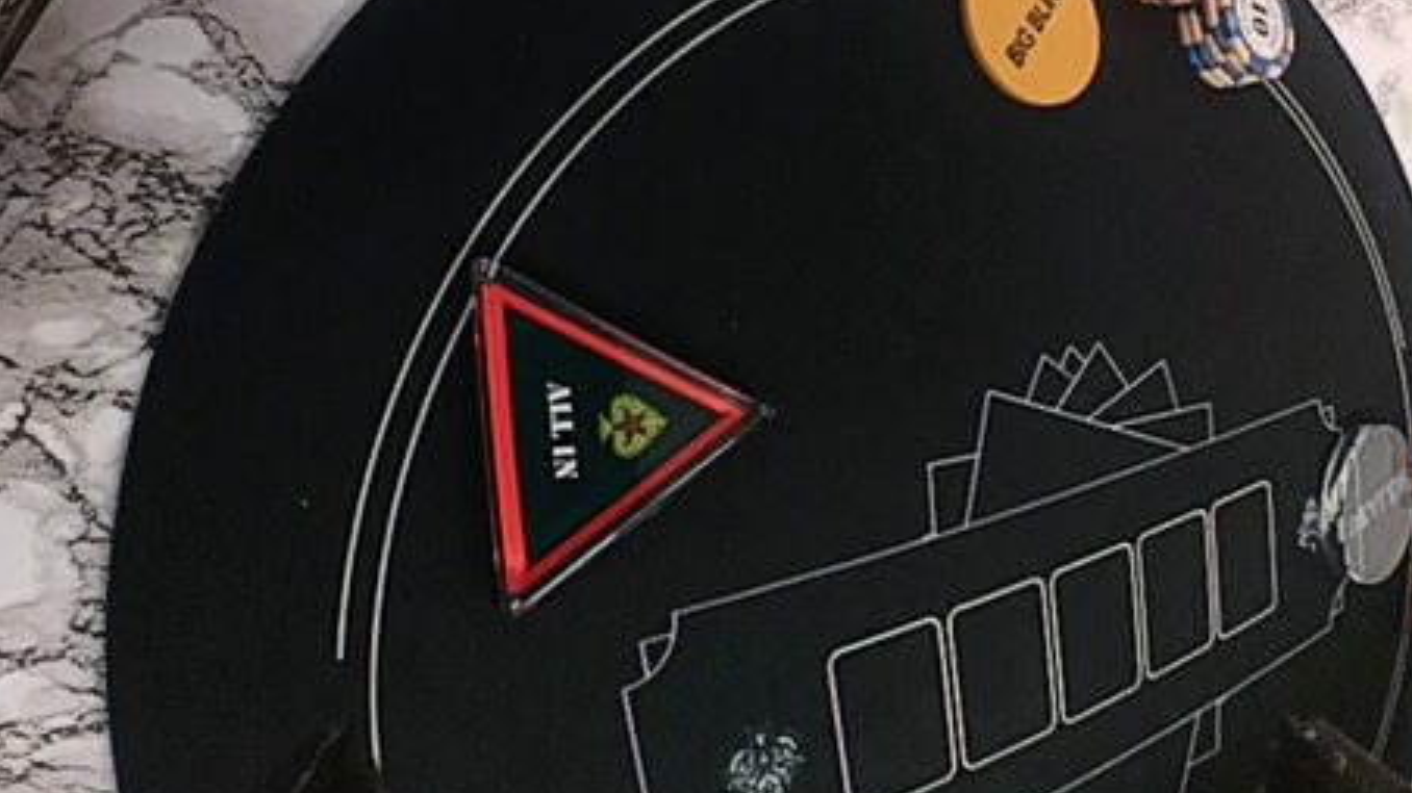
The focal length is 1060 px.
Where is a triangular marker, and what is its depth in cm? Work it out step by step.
Location: (598, 423)
Edge pixels: (501, 568), (622, 335)
Size in the image = √((622 - 501)² + (568 - 335)²) = 263 px
Physical size ≈ 5.3 cm
Distance from the camera = focal length · physical size / size in the image = 1060 · 5.3 / 263 = 21.4 cm
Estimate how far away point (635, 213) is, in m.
0.218
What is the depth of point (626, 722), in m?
0.205
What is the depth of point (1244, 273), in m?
0.322
